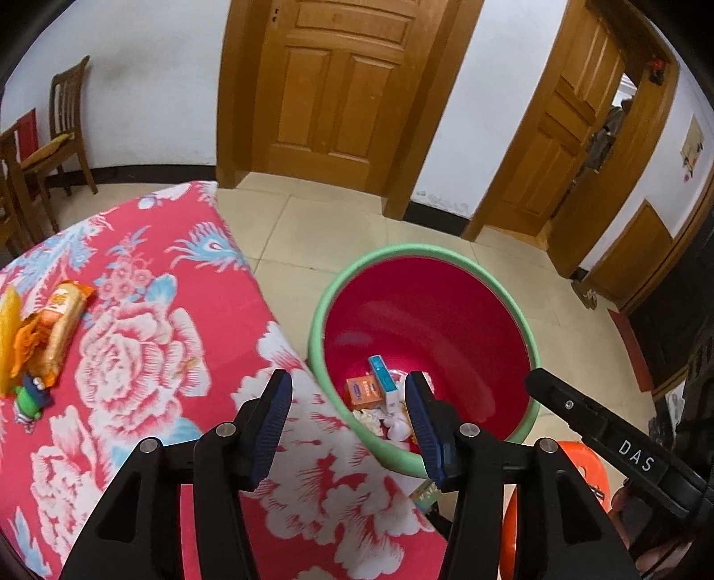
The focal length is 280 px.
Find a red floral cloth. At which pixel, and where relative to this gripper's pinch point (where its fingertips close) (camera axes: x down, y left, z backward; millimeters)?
[147, 357], offset (1, 140, -20)

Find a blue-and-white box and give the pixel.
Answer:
[384, 375]

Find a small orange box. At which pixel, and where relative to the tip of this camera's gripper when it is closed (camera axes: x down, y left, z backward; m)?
(364, 391), offset (0.097, -0.021, -0.282)

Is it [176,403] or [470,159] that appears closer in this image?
[176,403]

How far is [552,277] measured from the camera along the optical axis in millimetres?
1472

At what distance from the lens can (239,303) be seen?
197 mm

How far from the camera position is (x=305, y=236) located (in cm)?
112.4

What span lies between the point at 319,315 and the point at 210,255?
0.114 metres

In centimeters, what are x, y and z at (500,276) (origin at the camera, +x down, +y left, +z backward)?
(-15.4, -77.9, -128.9)

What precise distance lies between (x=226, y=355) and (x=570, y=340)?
160.4 centimetres

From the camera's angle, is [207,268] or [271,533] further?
[207,268]

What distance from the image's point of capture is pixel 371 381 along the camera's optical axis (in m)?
0.425

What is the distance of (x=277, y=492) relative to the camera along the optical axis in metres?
0.124

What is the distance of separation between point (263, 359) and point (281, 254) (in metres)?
0.914

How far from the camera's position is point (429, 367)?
0.451m

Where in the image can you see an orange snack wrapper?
[60, 326]

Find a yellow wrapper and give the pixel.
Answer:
[9, 330]

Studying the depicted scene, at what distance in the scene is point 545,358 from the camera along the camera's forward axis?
3.319 ft

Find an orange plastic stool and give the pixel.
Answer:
[585, 469]

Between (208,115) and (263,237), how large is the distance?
696mm

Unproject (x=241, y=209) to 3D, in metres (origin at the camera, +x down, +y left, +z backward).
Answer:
(-0.452, 0.513, -1.159)

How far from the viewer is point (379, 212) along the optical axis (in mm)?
1366

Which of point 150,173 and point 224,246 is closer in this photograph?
point 224,246
